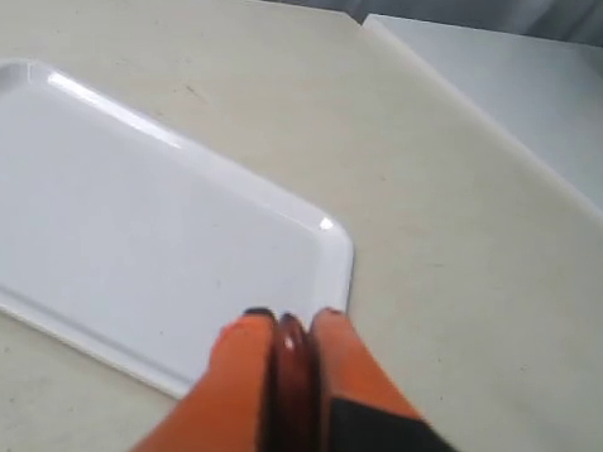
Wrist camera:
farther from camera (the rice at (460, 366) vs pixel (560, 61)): Not visible
